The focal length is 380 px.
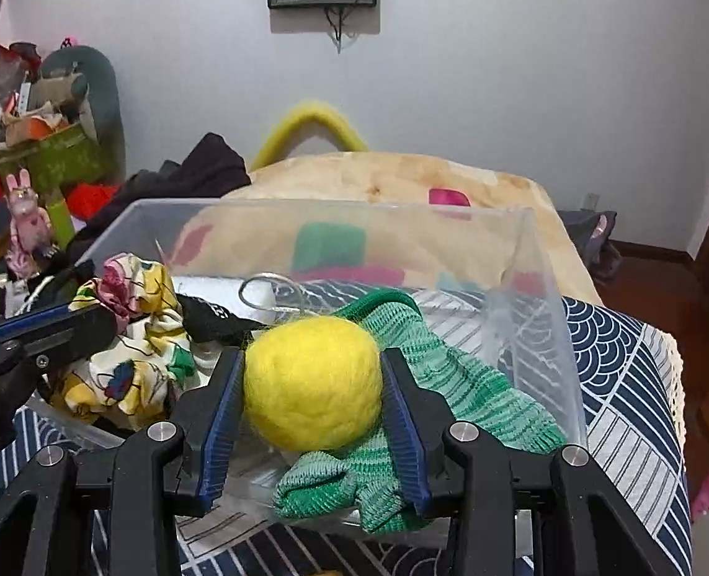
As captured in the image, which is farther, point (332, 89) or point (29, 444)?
point (332, 89)

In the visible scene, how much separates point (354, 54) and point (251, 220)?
1.307 metres

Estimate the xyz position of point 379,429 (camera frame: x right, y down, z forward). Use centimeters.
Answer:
(0.8, 4.2, 10.9)

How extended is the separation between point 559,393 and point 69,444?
0.842 feet

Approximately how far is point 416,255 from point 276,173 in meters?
0.605

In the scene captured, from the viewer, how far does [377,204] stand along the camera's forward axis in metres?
0.212

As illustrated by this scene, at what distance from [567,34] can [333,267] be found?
5.069ft

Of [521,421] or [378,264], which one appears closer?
[521,421]

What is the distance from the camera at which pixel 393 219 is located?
0.214 meters

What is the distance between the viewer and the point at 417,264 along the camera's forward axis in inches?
9.04

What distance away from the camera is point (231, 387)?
97mm

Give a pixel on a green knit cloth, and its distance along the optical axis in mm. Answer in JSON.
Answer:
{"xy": [462, 383], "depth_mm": 117}

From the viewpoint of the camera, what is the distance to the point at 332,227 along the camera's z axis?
0.732ft

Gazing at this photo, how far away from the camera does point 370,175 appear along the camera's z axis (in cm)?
73.2

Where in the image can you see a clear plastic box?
(549,291)

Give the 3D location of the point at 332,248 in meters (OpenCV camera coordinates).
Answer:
(-0.013, -0.024, 0.231)

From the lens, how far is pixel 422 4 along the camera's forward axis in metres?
1.098

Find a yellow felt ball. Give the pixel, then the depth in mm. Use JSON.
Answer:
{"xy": [313, 383], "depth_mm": 105}

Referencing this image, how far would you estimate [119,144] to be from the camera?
1.459m
